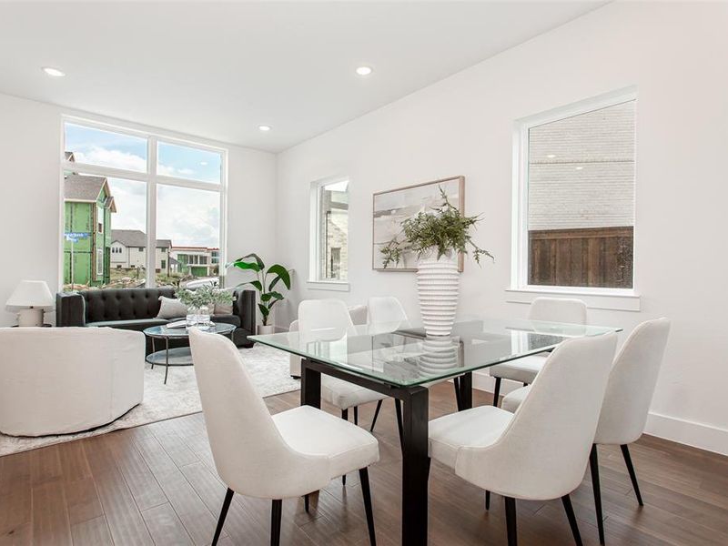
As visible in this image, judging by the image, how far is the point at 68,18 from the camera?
121 inches

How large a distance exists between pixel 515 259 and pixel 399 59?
2050 mm

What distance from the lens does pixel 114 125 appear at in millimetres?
5153

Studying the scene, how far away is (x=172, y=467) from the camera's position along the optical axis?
2.18m

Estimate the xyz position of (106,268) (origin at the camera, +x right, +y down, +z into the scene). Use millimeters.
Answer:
(-3308, -52, 5219)

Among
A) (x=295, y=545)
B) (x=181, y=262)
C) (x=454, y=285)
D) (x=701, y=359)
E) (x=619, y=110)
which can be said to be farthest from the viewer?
(x=181, y=262)

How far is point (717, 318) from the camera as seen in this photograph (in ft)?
8.24

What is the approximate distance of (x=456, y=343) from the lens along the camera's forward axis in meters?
1.94

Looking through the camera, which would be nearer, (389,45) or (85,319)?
(389,45)

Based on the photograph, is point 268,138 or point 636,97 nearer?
point 636,97

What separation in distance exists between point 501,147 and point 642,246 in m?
1.37

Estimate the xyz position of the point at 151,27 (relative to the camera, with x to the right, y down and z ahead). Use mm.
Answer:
(-1668, -1922, 3195)

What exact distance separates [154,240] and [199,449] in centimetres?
395

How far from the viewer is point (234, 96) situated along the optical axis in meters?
4.48

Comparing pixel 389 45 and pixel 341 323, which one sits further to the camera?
pixel 389 45

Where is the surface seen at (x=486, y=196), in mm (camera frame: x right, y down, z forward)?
(1078, -680, 3710)

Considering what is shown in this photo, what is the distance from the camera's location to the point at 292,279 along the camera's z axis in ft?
20.7

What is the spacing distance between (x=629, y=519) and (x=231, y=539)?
1.66 m

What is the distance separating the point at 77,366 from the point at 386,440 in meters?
1.97

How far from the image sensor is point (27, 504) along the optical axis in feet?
5.92

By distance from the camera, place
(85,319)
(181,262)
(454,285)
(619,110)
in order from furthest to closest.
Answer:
(181,262) → (85,319) → (619,110) → (454,285)

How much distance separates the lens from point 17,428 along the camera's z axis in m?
2.45

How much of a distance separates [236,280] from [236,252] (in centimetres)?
43
